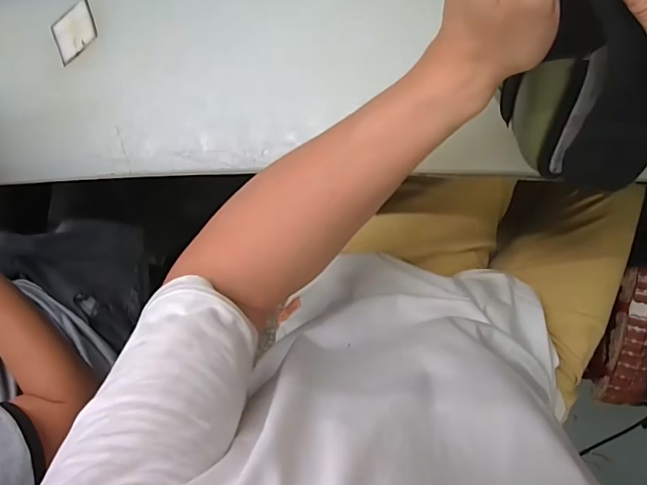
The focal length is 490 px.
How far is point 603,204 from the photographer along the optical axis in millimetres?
541

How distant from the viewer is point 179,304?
296 millimetres

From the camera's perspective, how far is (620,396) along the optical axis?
0.587 m

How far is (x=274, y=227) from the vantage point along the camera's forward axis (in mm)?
308

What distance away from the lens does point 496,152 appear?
405 millimetres

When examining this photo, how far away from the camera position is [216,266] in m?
0.319

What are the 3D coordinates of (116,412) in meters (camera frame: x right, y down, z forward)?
(-0.111, 0.086, 0.225)

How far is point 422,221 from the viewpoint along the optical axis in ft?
1.670

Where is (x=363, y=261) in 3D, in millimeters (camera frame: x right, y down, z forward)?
(40, 19, 490)

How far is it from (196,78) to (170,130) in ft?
0.171

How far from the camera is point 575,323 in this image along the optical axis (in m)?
0.517

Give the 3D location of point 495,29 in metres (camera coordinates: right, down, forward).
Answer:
(0.082, -0.107, 0.214)

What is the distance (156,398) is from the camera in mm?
236
